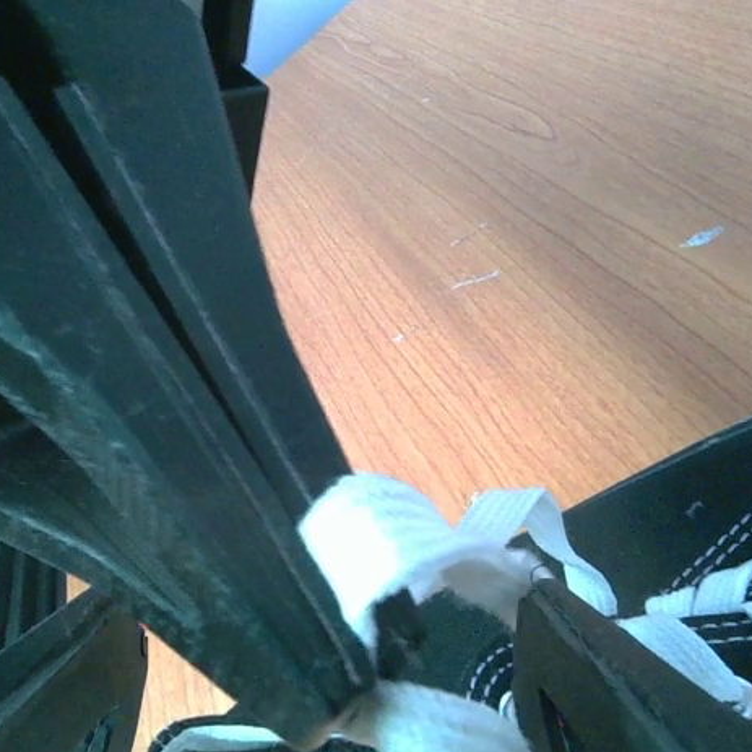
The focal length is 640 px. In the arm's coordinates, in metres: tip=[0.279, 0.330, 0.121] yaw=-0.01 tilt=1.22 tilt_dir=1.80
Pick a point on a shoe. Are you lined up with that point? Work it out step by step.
Shoe: at (749, 504)
Where the gripper would land, going straight down: (326, 614)
Error right in the picture ~ 0.063 m
Error up in the picture ~ 0.037 m
Picture right, in the arm's axes = (cos(yaw), sin(yaw)) = (cos(-0.01), sin(-0.01)) = (1.000, -0.010)
Picture up, in the arm's axes = (-sin(yaw), cos(yaw)) = (0.010, 1.000)
Move = error right * picture right + error up * picture up = 0.063 * (1.000, -0.010) + 0.037 * (0.010, 1.000) = (0.063, 0.036) m
Target = tip + move = (0.279, 0.330) + (0.063, 0.036) = (0.342, 0.366) m
Distance to move = sqrt(0.063**2 + 0.036**2) = 0.073 m
Lined up (within 0.02 m)? 0.073 >= 0.02, so no
